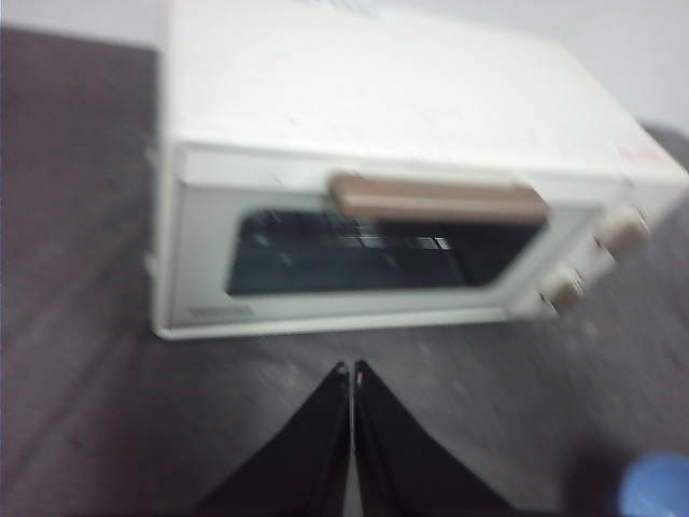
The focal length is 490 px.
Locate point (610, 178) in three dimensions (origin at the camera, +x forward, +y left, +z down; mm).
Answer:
(324, -170, -53)

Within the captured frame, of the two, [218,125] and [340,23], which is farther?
[340,23]

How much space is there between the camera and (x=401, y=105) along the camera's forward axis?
0.974 ft

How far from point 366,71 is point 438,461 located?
0.28m

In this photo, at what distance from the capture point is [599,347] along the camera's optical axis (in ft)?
1.69

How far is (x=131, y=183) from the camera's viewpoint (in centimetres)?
46.4

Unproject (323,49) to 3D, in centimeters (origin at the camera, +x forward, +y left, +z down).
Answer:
(31.7, 1.9, -13.6)

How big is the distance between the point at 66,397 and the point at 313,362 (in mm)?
173

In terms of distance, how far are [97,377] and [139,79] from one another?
1.266ft

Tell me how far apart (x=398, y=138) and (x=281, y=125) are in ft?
0.22

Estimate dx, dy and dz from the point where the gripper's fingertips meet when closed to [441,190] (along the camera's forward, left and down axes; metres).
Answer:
(0.151, -0.049, -0.068)

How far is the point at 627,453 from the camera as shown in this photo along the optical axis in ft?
1.43

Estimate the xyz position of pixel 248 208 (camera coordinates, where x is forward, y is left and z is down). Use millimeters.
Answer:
(265, 57, -28)

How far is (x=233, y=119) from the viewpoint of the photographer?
0.777 ft

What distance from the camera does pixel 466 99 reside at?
12.92 inches

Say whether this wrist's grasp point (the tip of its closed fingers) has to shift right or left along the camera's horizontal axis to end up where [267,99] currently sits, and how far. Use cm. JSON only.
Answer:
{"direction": "left", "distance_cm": 4.6}

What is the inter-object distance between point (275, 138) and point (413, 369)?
0.26 meters

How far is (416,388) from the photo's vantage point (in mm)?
410

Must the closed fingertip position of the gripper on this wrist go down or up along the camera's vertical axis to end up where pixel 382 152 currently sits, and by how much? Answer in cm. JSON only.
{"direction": "up", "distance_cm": 8.6}

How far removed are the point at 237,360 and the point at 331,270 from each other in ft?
0.37

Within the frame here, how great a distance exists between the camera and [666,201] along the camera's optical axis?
36.4 cm

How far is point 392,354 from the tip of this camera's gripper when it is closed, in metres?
0.31

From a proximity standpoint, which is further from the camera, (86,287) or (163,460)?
(86,287)

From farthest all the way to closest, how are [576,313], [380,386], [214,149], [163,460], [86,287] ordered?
[576,313], [86,287], [163,460], [214,149], [380,386]

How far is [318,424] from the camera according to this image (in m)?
0.09

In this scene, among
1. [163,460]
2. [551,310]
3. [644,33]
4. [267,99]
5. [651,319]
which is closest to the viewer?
[267,99]
